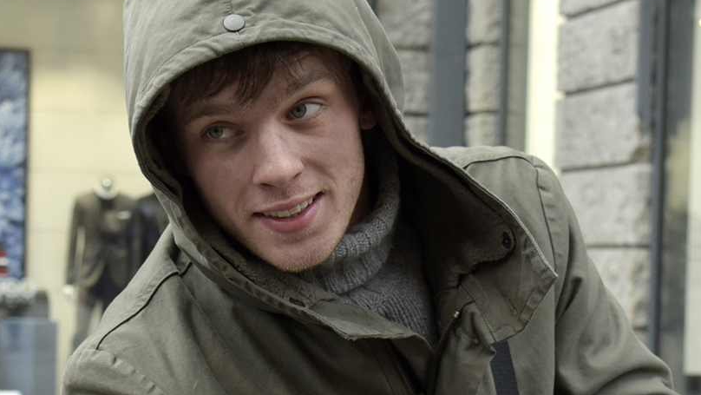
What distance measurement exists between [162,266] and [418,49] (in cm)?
657

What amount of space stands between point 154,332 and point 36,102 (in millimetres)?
7739

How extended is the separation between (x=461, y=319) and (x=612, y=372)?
31 centimetres

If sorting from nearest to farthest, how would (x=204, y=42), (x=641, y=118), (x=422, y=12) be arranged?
(x=204, y=42), (x=641, y=118), (x=422, y=12)

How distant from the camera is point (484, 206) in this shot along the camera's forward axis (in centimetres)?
191

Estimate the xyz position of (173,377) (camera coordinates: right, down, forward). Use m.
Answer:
(-0.25, 0.25, 1.73)

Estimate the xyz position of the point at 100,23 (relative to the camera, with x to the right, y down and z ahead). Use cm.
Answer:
(-177, -123, 890)

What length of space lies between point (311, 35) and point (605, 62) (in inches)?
203

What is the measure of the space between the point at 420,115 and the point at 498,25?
779 mm

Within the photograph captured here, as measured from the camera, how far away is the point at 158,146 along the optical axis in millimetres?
1985

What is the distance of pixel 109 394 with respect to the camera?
1725 mm

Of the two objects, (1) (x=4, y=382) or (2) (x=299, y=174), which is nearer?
(2) (x=299, y=174)

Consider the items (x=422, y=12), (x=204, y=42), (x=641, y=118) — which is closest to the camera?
(x=204, y=42)

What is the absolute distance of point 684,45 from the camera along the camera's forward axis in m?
6.43

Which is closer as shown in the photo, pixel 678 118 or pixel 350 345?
pixel 350 345

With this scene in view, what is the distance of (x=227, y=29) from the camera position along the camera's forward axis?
1.77m

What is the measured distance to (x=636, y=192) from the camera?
6498mm

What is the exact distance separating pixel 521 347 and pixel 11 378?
7416 millimetres

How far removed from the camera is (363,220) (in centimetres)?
202

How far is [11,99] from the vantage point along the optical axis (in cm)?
919

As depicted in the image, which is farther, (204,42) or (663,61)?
(663,61)

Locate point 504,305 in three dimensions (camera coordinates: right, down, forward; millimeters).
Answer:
(225, 158, 1837)

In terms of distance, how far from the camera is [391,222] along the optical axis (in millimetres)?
1992
